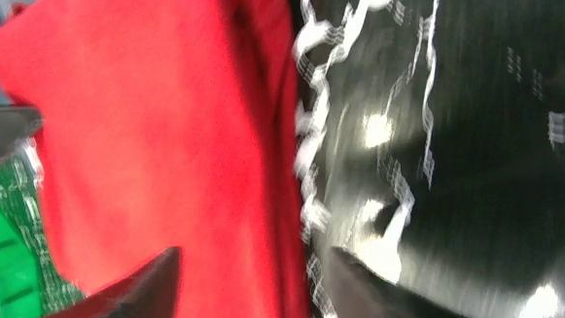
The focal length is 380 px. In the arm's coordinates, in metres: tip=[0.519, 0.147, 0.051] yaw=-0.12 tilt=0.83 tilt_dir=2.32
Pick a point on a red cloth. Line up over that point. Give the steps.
Red cloth: pixel (158, 74)
Going straight down, the gripper lands at: (304, 225)
Offset right in the image ≈ -0.074 m
Offset up in the image ≈ 0.065 m
Image right, in the arm's axes = (cos(yaw), sin(yaw)) = (cos(-0.12), sin(-0.12)) = (0.993, -0.120)
Image up, in the arm's axes = (-sin(yaw), cos(yaw)) = (0.120, 0.993)
Move = offset right × image right + offset up × image up = -0.074 × (0.993, -0.120) + 0.065 × (0.120, 0.993) = (-0.066, 0.073) m
Target = tip + move = (0.519, 0.147) + (-0.066, 0.073) = (0.453, 0.220) m
Distance to move = √((-0.066)² + 0.073²) = 0.098 m
Lined up before moving (within 0.02 m)? 0.098 ≥ 0.02, so no
